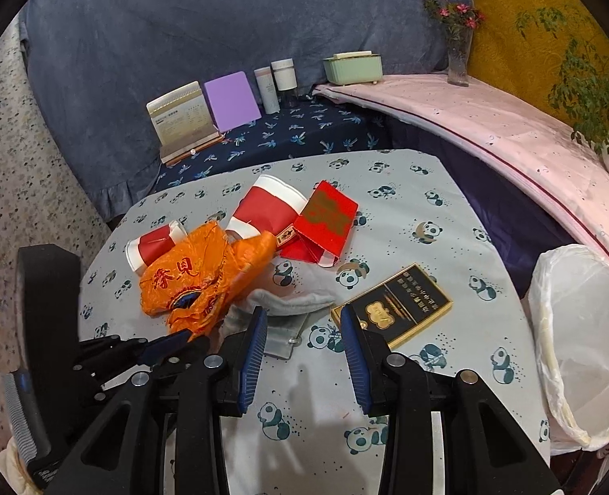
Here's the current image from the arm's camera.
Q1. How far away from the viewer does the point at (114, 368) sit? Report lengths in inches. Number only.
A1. 4.7

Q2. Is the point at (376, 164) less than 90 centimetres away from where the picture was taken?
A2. Yes

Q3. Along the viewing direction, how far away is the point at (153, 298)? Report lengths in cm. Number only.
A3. 24.0

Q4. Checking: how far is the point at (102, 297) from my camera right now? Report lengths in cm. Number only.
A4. 29.2

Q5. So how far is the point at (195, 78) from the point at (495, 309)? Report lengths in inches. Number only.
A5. 40.3

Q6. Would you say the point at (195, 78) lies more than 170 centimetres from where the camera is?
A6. No

